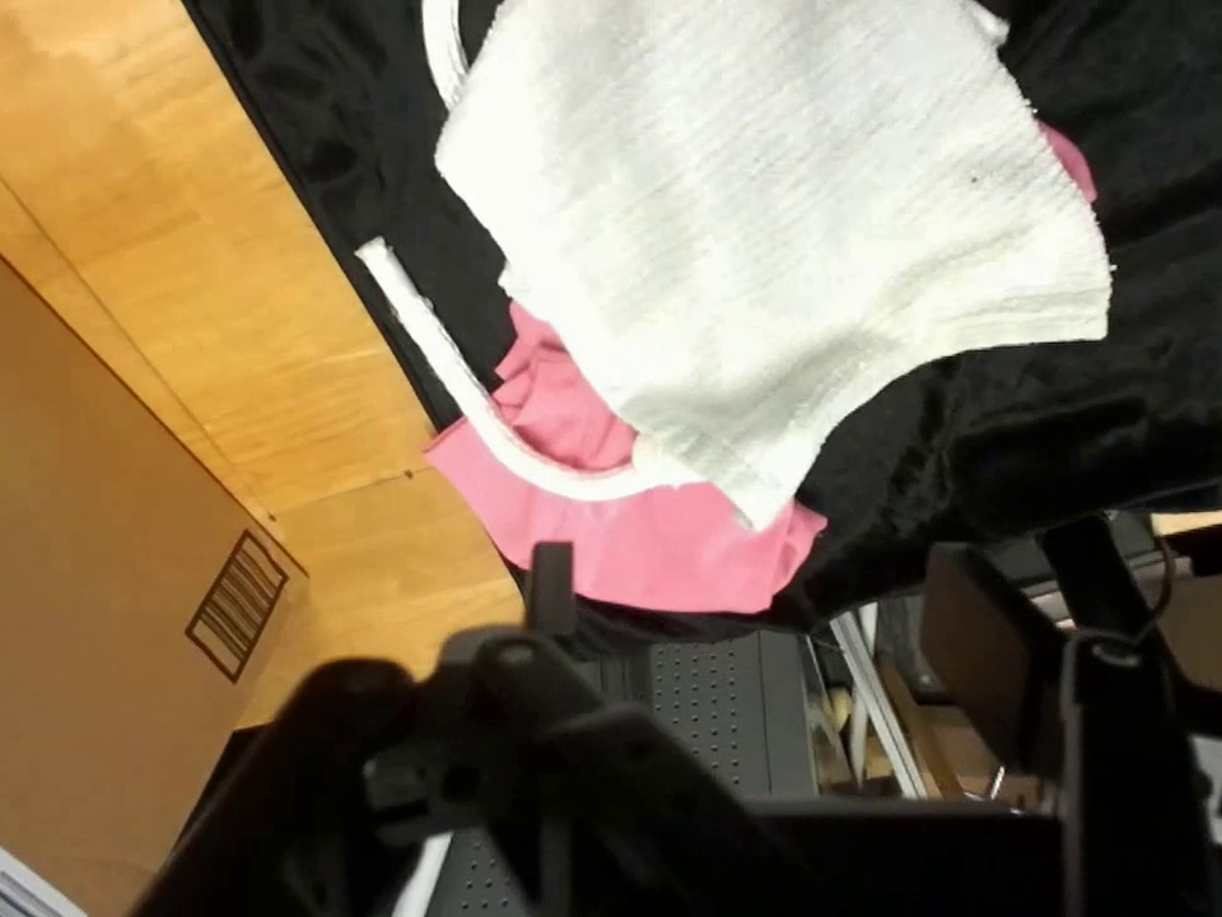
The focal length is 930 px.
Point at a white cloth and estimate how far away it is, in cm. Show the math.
Pixel: (768, 192)
Edge pixels: (546, 320), (994, 57)
Size in pixels = sqrt((994 - 546)**2 + (320 - 57)**2) = 519 px
True size ~ 17.1 cm
Distance = focal length * true size / size in pixels = 930 * 17.1 / 519 = 30.6 cm
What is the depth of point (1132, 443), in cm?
40.5
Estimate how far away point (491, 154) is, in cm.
32.9
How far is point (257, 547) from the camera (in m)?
0.502
